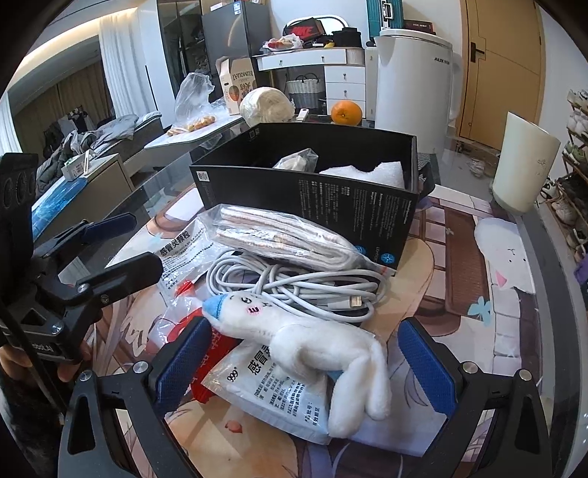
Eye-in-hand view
Measured point to point, the black box located at (330, 191) and the spot at (136, 254) are 0.222 meters apart.
Measured point to point, the spot at (214, 335) and the plush toy located at (312, 346) are 0.059 meters apart.
Measured point to point, the spot at (308, 72) and the bagged striped cloth located at (283, 236) are 2.309 meters apart.
Measured point to point, the white sachet located at (279, 396) and the spot at (291, 266) are 0.077 meters apart.
Measured point to point, the spot at (314, 451) and the spot at (386, 335) are 0.086 meters apart.
Depth comparison of the bagged striped cloth located at (283, 236) and the white sachet located at (279, 396): the farther is the bagged striped cloth.
